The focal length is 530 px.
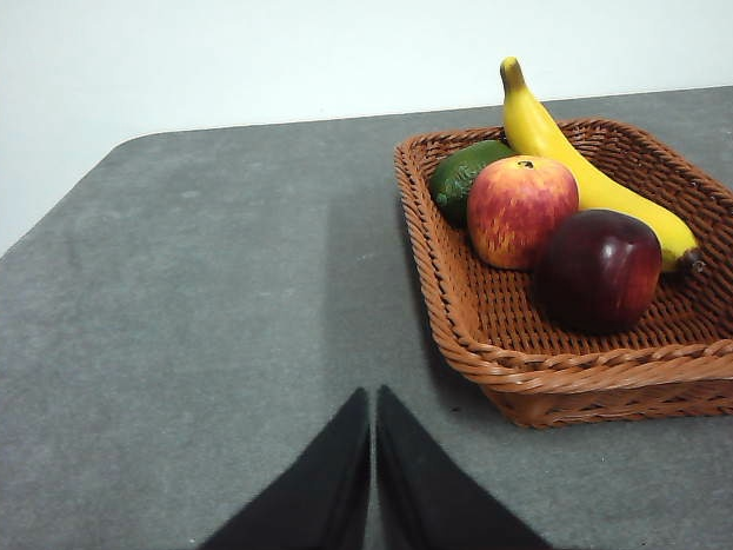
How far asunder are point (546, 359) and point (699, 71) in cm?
69.6

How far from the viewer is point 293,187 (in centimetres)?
52.6

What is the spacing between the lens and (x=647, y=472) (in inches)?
9.21

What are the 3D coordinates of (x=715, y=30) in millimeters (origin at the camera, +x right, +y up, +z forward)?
(449, 315, 680)

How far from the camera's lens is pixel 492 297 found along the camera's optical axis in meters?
0.332

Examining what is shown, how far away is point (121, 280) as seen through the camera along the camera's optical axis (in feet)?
1.308

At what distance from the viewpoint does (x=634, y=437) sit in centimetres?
25.0

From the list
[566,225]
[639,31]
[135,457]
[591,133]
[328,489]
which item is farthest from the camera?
[639,31]

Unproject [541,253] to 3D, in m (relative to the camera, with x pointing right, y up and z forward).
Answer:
(0.100, 0.012, 0.305)

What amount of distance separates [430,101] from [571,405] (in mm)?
548

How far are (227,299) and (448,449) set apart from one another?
0.190m

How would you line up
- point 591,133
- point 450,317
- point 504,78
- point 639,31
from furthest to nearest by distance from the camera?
1. point 639,31
2. point 591,133
3. point 504,78
4. point 450,317

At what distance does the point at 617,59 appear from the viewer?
27.27 inches

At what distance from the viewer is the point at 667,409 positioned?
0.246 meters

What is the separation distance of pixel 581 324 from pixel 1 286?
1.323 ft

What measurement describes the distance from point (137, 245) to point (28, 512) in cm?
24.5

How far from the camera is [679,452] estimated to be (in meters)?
0.241

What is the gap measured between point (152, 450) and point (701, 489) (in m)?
0.249

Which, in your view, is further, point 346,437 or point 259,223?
point 259,223

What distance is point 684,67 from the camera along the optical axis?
704 mm

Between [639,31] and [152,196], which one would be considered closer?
[152,196]

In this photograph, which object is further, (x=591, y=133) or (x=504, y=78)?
(x=591, y=133)

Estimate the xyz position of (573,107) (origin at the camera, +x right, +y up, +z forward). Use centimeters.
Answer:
(26.5, 21.4, 68.2)
